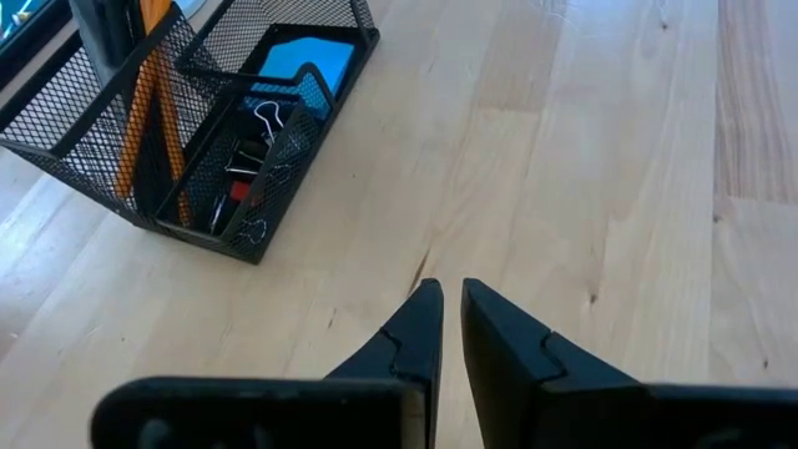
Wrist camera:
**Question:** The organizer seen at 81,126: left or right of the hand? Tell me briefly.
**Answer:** Hmm, left.

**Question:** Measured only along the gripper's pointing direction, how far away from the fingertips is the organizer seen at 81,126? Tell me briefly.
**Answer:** 10.0cm forward.

